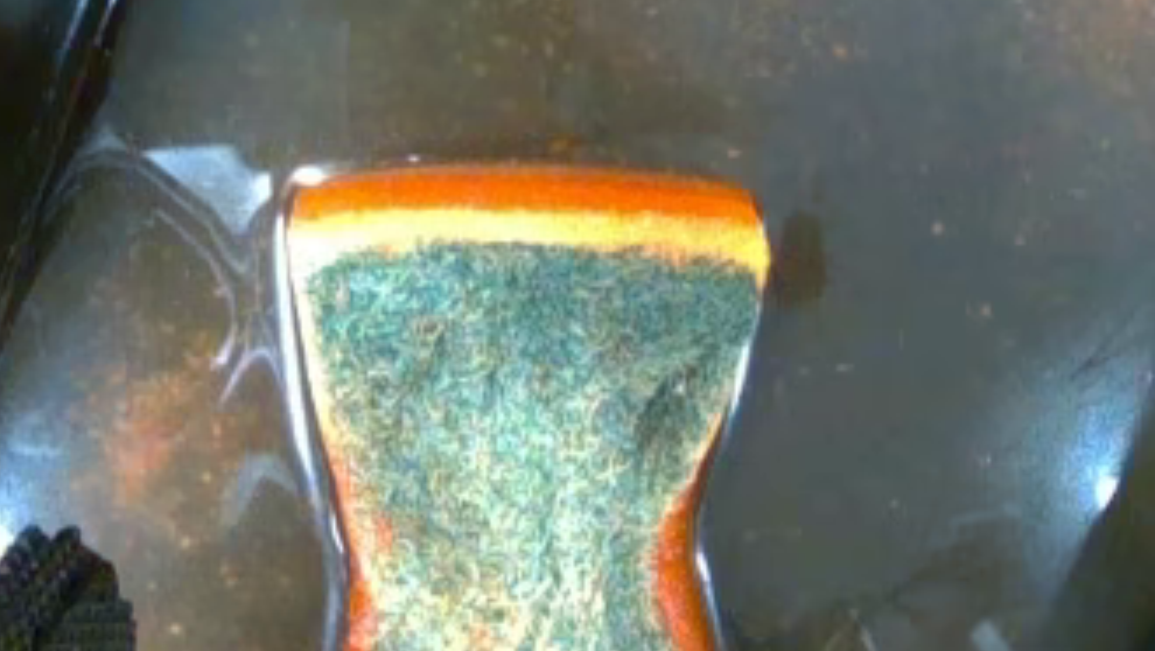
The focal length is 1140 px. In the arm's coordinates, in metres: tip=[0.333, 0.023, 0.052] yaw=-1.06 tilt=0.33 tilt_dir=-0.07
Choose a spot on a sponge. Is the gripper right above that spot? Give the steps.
Sponge: at (516, 446)
Going straight down, the gripper lands at: (622, 446)
Offset right in the image ≈ -0.012 m
Offset up in the image ≈ 0.000 m
Image right, in the arm's axes = (cos(yaw), sin(yaw)) = (cos(-1.06), sin(-1.06)) = (0.489, -0.872)
Image up, in the arm's axes = (-sin(yaw), cos(yaw)) = (0.872, 0.489)
Move = offset right · image right + offset up · image up = -0.012 · (0.489, -0.872) + 0.000 · (0.872, 0.489) = (-0.006, 0.010) m
Target = tip + move = (0.333, 0.023) + (-0.006, 0.010) = (0.327, 0.033) m
Distance to move = √((-0.006)² + 0.010²) = 0.012 m
Lined up (within 0.02 m)? 0.012 < 0.02, so yes
